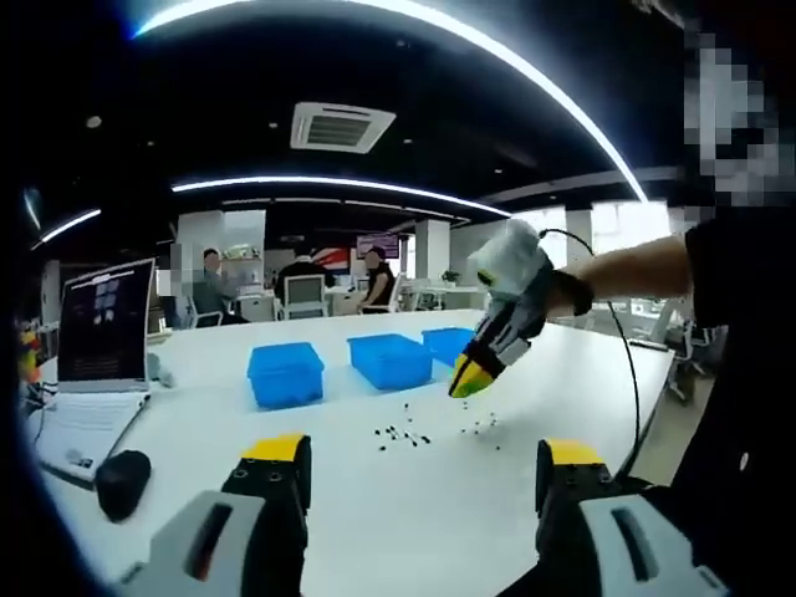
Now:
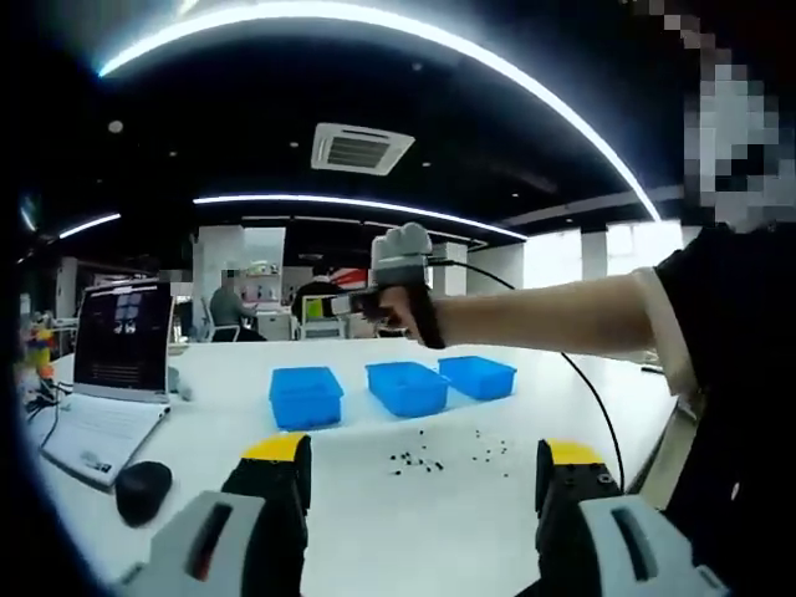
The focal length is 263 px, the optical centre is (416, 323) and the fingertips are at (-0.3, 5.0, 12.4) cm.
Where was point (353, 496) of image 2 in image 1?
[337, 476]
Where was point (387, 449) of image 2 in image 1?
[371, 424]
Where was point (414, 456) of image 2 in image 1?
[399, 430]
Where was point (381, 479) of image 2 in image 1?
[366, 456]
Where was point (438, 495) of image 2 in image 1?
[426, 473]
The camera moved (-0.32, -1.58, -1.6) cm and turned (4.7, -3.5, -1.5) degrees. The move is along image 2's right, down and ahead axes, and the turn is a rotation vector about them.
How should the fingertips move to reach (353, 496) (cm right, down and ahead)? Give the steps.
Same point in image 1: (337, 476)
Lens distortion: too large to triangulate
Estimated depth ≈ 22.2 cm
Right of the camera ≈ -6.5 cm
Down from the camera ≈ 17.8 cm
Offset = (right, down, depth) - fingertips = (-6.5, 17.8, 22.2) - (-0.3, 5.0, 12.4) = (-6.2, 12.8, 9.8) cm
Would closing now pinch that exact spot? no
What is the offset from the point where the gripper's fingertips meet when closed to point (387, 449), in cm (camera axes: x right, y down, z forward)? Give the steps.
Same point in image 1: (371, 424)
Lens distortion: small
Without the rotation = (371, 424) rotated by (-4.7, 3.5, 1.5) degrees = (383, 448)
Shift in x = 383 - 387 = -4 px, too small to triangulate
Estimated depth ≈ 32.2 cm
Right of the camera ≈ -3.9 cm
Down from the camera ≈ 16.9 cm
Offset = (right, down, depth) - fingertips = (-3.9, 16.9, 32.2) - (-0.3, 5.0, 12.4) = (-3.6, 11.9, 19.8) cm
Would closing now pinch that exact spot? no
